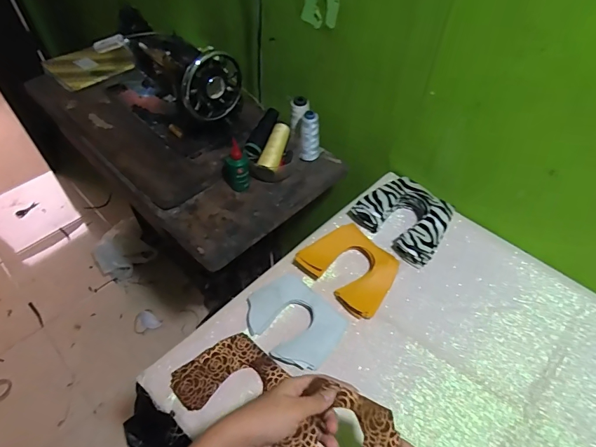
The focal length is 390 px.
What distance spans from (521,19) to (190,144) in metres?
0.652

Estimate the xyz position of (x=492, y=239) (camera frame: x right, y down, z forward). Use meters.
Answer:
(0.367, 0.031, 0.740)

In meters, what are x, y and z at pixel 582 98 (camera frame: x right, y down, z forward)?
(0.382, -0.168, 0.527)

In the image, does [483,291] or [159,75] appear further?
[159,75]

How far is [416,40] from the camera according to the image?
0.658 m

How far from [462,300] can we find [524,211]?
204 mm

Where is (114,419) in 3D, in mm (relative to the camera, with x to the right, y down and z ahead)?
(-592, 632, 1266)

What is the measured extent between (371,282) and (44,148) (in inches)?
76.88

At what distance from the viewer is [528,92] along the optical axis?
0.571 metres

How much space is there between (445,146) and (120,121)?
29.76 inches

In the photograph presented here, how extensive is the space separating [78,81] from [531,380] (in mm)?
1235

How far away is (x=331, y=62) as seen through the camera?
2.769ft

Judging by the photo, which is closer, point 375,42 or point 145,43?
point 375,42

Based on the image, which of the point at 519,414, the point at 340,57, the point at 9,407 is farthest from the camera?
the point at 9,407

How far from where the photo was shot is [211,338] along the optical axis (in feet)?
1.981

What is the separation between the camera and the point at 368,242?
70.2 cm

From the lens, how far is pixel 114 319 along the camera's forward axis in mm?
1464

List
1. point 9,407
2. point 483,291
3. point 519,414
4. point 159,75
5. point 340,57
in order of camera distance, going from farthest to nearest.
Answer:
point 9,407 → point 159,75 → point 340,57 → point 483,291 → point 519,414

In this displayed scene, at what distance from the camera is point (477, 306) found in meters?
0.660

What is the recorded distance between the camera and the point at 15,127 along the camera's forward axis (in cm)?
221.1

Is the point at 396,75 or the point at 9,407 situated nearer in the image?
the point at 396,75

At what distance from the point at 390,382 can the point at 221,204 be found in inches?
18.18

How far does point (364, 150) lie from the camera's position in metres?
0.891
